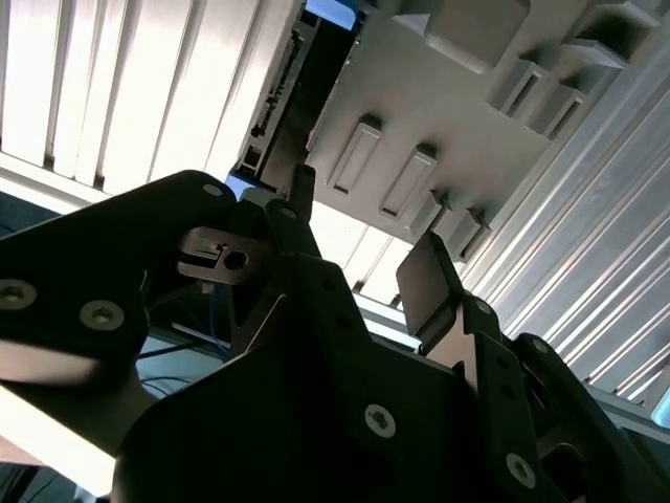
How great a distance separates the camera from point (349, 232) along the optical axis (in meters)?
0.356

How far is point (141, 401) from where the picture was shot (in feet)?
0.222

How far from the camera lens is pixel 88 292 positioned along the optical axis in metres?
0.068

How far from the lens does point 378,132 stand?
29.7cm

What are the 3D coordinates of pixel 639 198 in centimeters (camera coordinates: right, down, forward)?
(25.0, -4.1, 33.6)

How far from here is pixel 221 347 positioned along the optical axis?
1.210 metres

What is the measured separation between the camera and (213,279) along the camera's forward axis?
104mm

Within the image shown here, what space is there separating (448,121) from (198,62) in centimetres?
18.3

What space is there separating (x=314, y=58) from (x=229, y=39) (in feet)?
0.551

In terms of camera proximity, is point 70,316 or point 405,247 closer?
point 70,316

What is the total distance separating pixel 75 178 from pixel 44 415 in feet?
1.101

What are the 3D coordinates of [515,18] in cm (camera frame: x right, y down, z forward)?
(6.5, -8.3, 14.7)

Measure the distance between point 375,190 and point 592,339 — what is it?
0.276 meters

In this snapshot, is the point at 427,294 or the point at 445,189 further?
the point at 445,189

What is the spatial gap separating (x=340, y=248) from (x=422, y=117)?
0.423 feet

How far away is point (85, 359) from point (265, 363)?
1.11 inches

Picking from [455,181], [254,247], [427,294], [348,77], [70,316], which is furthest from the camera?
[455,181]

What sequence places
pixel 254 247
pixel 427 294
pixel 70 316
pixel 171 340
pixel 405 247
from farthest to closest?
pixel 171 340
pixel 405 247
pixel 427 294
pixel 254 247
pixel 70 316

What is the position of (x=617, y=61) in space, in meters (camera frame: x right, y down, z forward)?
(0.169, -0.112, 0.245)

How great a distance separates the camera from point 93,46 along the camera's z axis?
0.939 feet

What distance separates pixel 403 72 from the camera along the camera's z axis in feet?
0.931

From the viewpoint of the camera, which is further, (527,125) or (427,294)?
(527,125)

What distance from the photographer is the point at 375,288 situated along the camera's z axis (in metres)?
0.385
